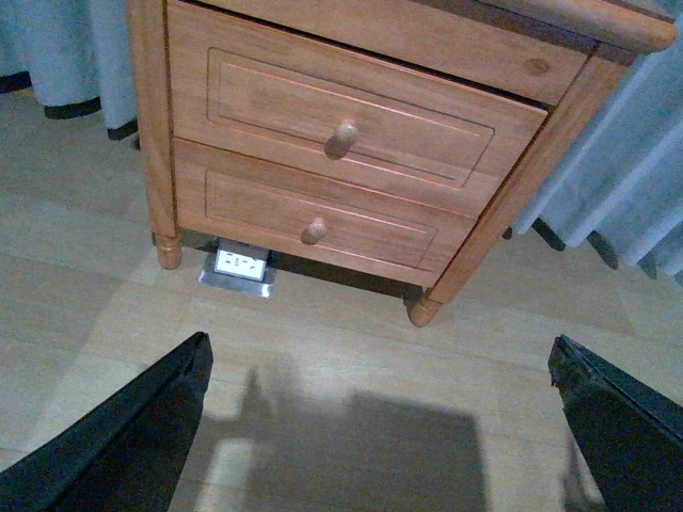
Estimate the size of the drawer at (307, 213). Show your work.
True span ≈ 35.8 cm
Endpoints: (176, 181), (452, 250)
Span in pixels = √((452 − 176)² + (250 − 181)²) = 284 px
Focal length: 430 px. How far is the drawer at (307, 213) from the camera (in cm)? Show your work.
Distance = focal length × true span ÷ span in pixels = 430 × 35.8 ÷ 284 = 54.2 cm
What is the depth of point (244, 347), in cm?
61.7
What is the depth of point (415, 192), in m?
0.488
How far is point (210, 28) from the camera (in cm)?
38.1
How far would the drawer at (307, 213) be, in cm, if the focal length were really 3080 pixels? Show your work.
Distance = focal length × true span ÷ span in pixels = 3080 × 35.8 ÷ 284 = 388.3 cm
